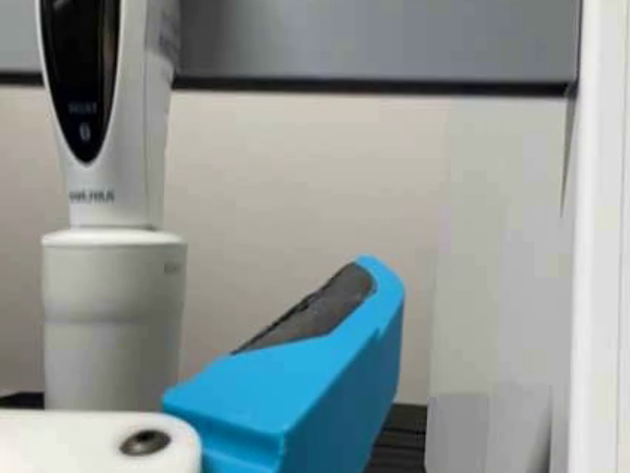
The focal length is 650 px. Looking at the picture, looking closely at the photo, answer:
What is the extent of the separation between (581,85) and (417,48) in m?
0.045

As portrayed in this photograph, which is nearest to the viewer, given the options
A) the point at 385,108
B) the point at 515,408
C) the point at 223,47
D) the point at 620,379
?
the point at 620,379

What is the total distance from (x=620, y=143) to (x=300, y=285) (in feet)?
2.000

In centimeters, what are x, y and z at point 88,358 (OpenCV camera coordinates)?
(-5.4, 2.9, 16.3)

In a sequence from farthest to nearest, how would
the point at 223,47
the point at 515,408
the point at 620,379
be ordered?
1. the point at 515,408
2. the point at 223,47
3. the point at 620,379

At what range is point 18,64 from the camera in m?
0.211

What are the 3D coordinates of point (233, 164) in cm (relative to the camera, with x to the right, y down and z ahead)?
(-9.3, -8.3, 74.8)

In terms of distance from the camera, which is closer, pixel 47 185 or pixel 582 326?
pixel 582 326

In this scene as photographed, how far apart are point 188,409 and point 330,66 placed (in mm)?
133

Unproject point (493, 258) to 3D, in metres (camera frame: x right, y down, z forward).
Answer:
(0.095, 0.012, 0.344)

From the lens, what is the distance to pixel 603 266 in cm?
15.7

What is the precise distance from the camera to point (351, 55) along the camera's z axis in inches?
7.27

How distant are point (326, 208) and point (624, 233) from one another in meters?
0.578

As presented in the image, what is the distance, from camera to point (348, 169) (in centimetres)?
71.4

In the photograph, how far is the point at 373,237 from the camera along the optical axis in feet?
2.363

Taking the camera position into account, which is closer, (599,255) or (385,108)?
(599,255)

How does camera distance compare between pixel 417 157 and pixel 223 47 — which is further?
pixel 417 157

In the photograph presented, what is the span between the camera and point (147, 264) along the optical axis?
0.536 ft

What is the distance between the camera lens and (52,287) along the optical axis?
0.532 ft

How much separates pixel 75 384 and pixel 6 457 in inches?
4.21

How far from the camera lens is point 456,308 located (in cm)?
43.0

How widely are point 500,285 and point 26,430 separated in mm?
290

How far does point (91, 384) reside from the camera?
0.539ft
